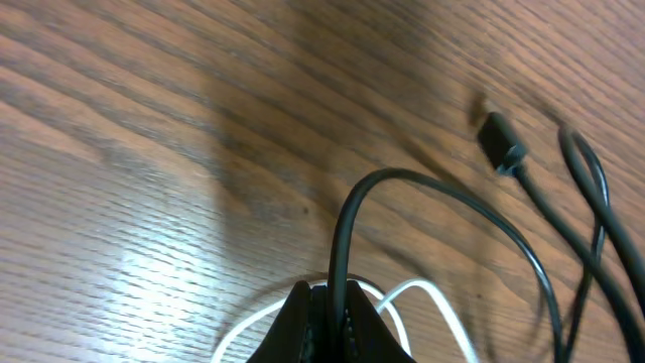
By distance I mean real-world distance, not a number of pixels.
How far does point [60, 121] sit from point [100, 349]?
Around 92 mm
Which is the more faraway one, point [532, 308] or point [60, 121]?
Point [532, 308]
depth of point [581, 300]
Around 188 mm
What's the range from the camera to point [304, 343]?
Around 62 mm
For this image, determine the depth of point [100, 349].
Around 132 mm
What's the depth to point [125, 163]?
Around 127 mm
